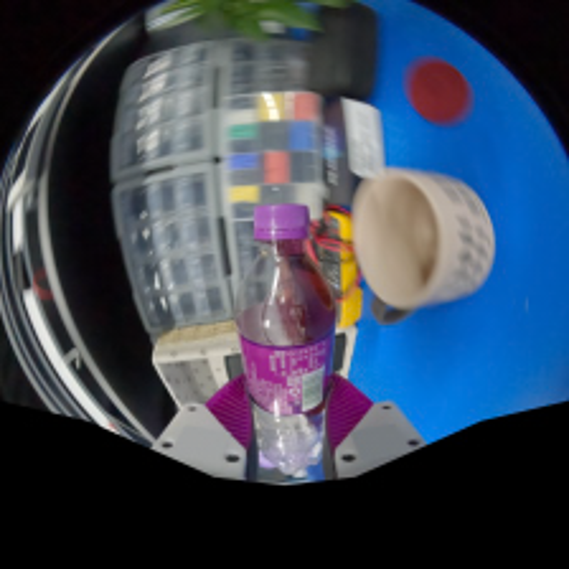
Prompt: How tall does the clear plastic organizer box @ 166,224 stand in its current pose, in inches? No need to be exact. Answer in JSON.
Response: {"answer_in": 14}

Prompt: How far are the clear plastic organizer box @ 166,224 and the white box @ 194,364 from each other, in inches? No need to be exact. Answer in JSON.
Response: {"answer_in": 11}

